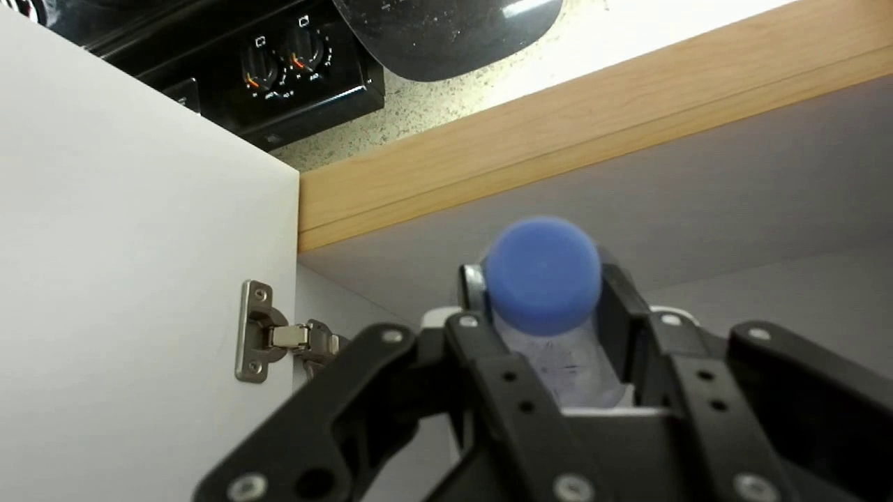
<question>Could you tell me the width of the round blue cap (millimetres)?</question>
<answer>35</answer>
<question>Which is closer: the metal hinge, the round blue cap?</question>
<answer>round blue cap</answer>
